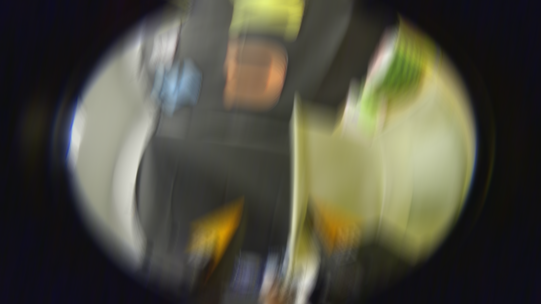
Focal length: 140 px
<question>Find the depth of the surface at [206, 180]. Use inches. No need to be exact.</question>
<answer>27 in</answer>
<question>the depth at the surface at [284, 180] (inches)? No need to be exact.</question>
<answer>31 in</answer>
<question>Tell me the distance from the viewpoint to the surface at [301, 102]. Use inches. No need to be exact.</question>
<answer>26 in</answer>
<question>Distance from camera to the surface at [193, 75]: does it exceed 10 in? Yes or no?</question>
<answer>yes</answer>
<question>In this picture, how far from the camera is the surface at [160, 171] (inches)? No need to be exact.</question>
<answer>25 in</answer>
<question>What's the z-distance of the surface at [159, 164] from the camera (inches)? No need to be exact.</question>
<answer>26 in</answer>
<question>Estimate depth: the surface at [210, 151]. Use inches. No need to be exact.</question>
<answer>31 in</answer>
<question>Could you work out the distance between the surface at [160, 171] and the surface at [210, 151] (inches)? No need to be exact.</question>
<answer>15 in</answer>
